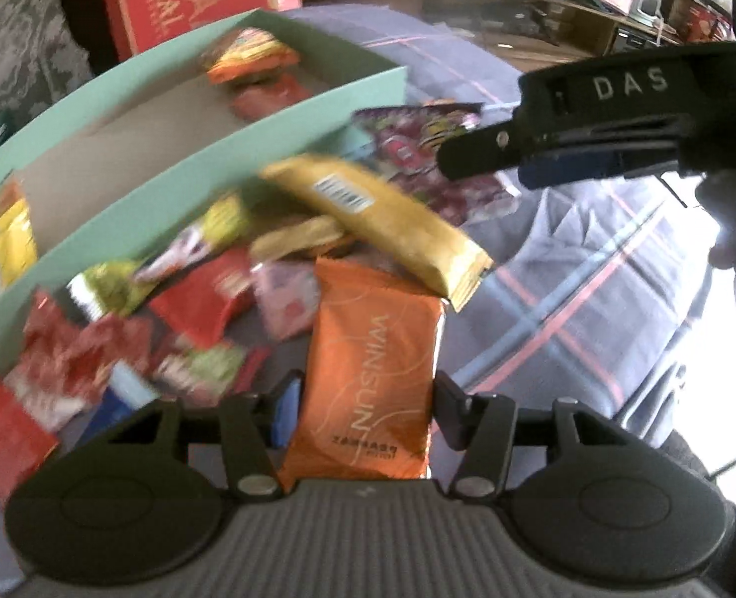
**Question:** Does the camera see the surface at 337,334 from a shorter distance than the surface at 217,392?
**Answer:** Yes.

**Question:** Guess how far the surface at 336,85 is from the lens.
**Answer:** 11.6 inches.

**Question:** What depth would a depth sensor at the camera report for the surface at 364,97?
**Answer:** 8.9 inches.

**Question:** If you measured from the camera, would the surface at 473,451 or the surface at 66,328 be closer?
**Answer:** The surface at 473,451.

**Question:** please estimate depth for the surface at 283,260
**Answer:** 7.5 inches.

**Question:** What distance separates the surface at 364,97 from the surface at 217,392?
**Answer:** 8.1 inches.

